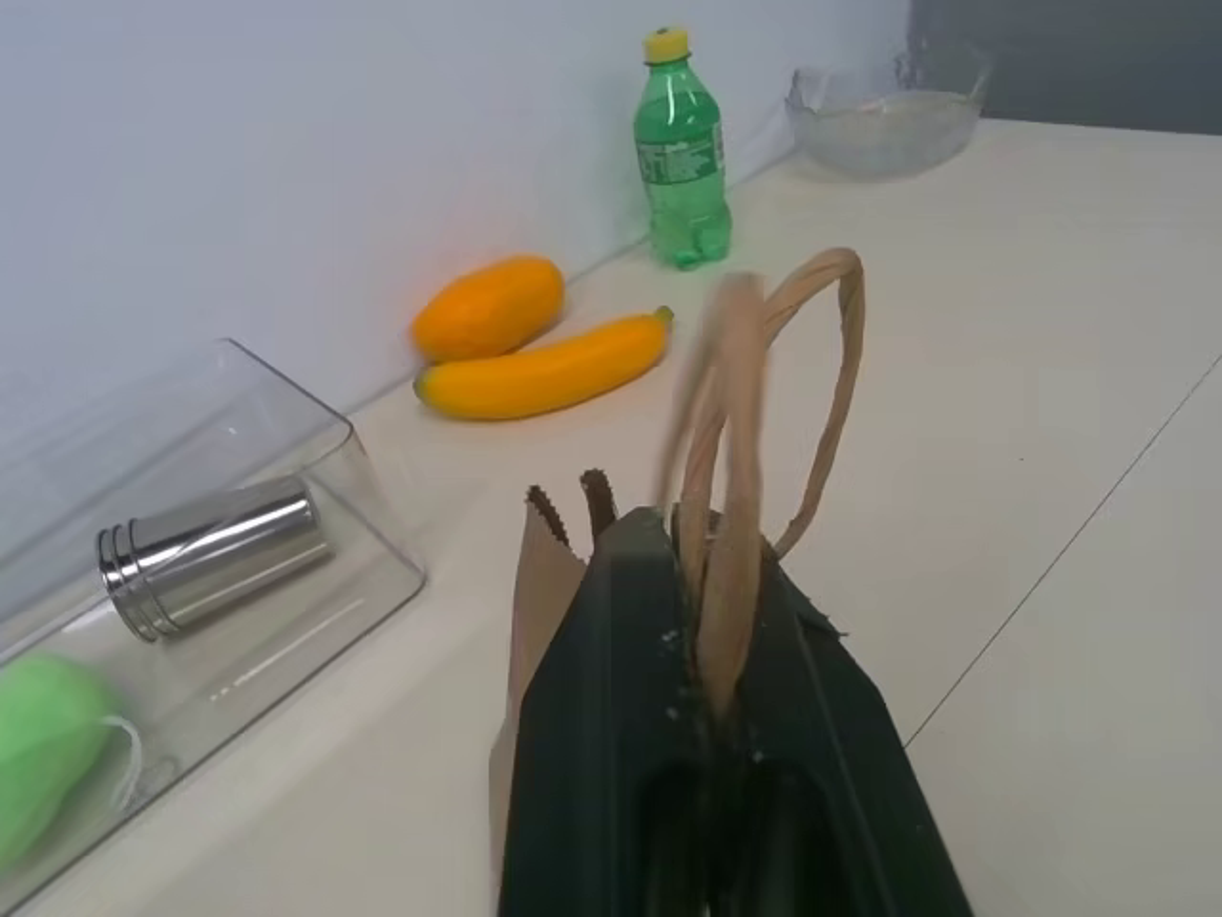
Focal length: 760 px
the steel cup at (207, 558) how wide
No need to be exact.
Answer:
About 2 in.
